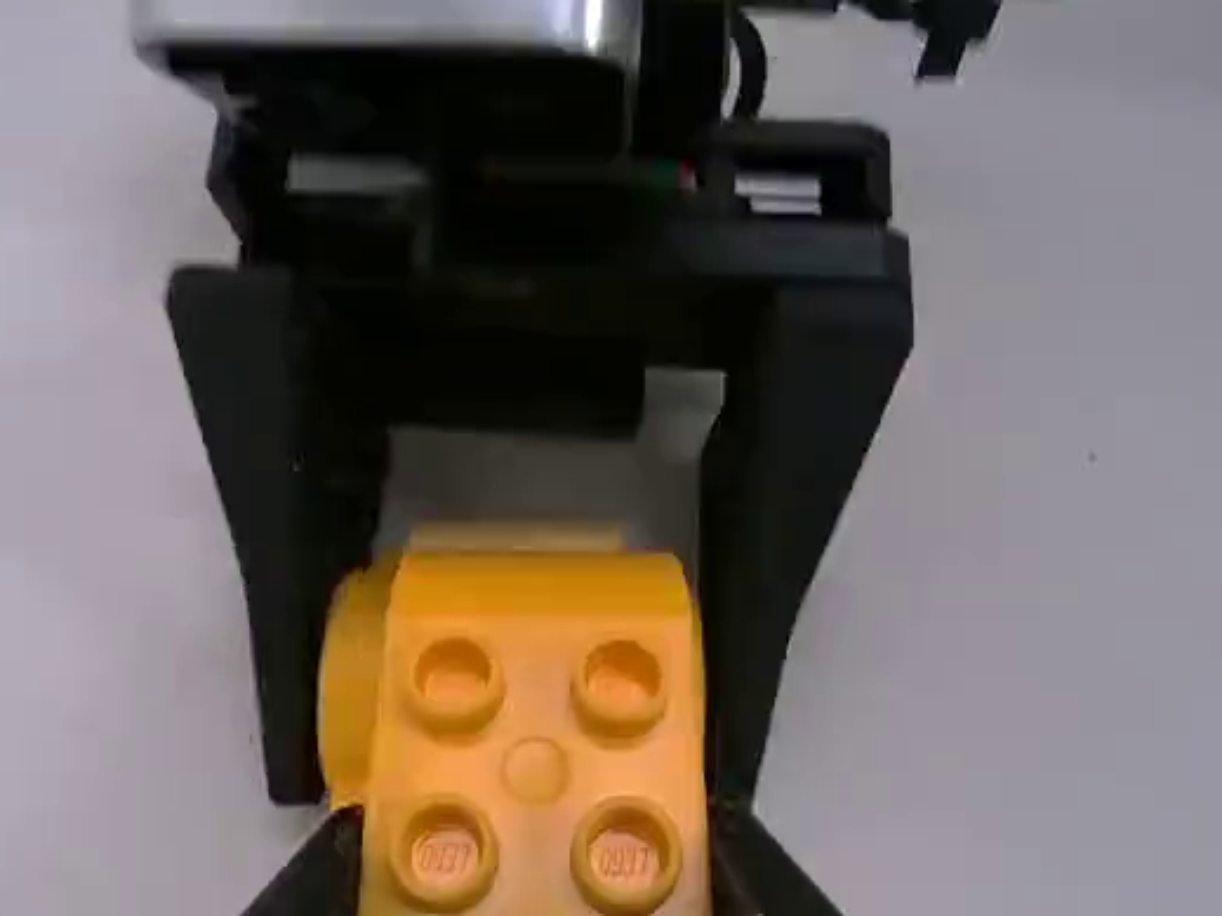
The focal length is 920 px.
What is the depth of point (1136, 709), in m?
0.161
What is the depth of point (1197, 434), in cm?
19.9
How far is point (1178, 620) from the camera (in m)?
0.171
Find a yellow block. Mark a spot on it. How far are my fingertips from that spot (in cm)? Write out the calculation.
Where the fingertips would meet: at (538, 851), depth ~ 9.5 cm
Yellow block: at (509, 695), depth ~ 9.2 cm
Ahead = object depth - fingertip depth = 9.2 - 9.5 = -0.3 cm
Right of the fingertips ~ -0.3 cm
Down from the fingertips ~ -1.7 cm
Total distance = sqrt(ahead**2 + right**2 + down**2) = sqrt((-0.3)**2 + (-0.3)**2 + (-1.7)**2) = 1.8 cm
